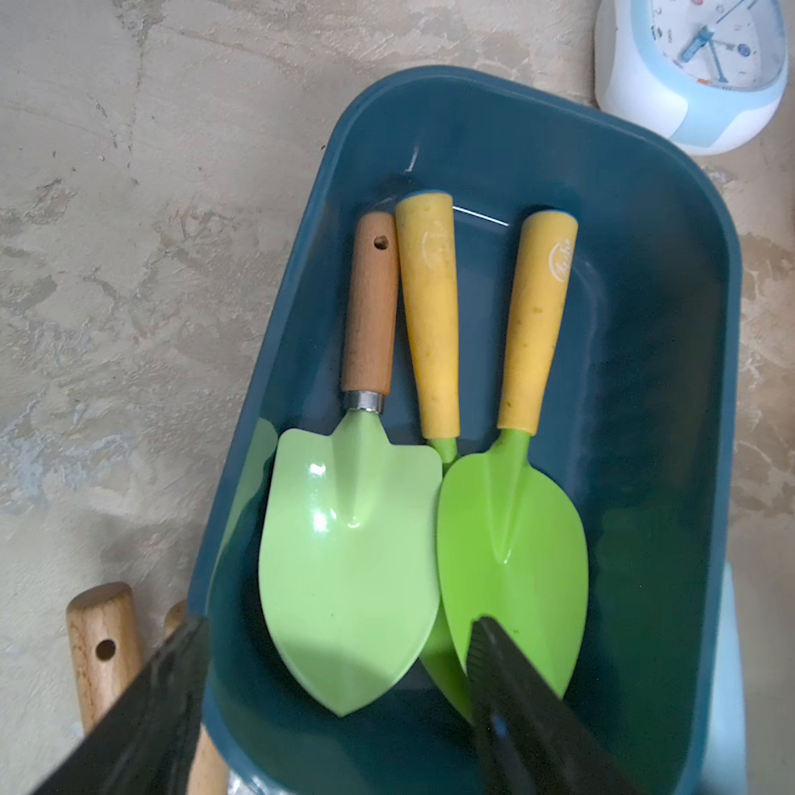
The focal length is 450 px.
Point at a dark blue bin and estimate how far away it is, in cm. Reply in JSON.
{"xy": [632, 442], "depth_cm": 18.7}
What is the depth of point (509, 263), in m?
0.228
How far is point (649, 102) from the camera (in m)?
0.227
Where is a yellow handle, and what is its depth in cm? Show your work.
Location: (544, 263)
Opposite edges: (515, 429), (553, 210)
Size in the image = sqrt((553 - 515)^2 + (429 - 210)^2) = 222 px
Physical size ≈ 9.8 cm
Distance from the camera = focal length * physical size / size in the image = 450 * 9.8 / 222 = 19.9 cm
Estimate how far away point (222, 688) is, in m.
0.132
